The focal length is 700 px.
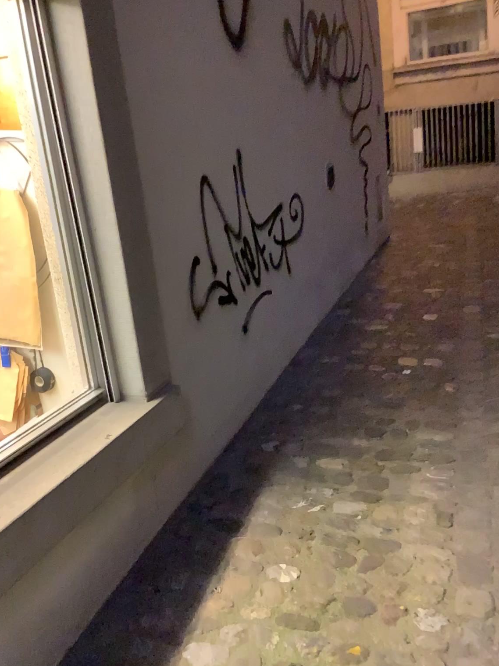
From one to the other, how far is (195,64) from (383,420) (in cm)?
142

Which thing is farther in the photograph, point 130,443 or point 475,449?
point 475,449

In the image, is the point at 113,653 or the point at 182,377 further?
the point at 182,377

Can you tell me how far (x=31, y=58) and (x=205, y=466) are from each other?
1389 mm

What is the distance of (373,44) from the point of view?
484 cm

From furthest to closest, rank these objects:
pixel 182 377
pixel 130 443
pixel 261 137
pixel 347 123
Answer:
pixel 347 123 > pixel 261 137 > pixel 182 377 > pixel 130 443

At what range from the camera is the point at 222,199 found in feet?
8.38

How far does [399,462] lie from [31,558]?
1.23 m

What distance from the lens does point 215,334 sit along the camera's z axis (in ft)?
8.25

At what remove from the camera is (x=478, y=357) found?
297cm

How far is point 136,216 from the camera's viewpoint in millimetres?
1966

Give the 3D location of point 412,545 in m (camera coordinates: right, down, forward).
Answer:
(0.44, 0.58, 1.92)

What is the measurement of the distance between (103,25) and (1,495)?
119cm

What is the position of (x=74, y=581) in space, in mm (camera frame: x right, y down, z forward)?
(-433, 613, 1738)

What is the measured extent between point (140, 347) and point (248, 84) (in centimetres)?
130

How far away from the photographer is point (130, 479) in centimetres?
193

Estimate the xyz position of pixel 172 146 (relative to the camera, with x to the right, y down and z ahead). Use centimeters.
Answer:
(-24, -59, 219)

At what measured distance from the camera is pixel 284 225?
3147 millimetres

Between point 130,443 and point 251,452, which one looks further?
point 251,452

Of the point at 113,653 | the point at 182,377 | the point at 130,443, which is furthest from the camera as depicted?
the point at 182,377

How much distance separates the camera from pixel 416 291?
388 centimetres

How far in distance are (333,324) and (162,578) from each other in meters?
1.90

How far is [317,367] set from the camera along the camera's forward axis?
3.06 meters
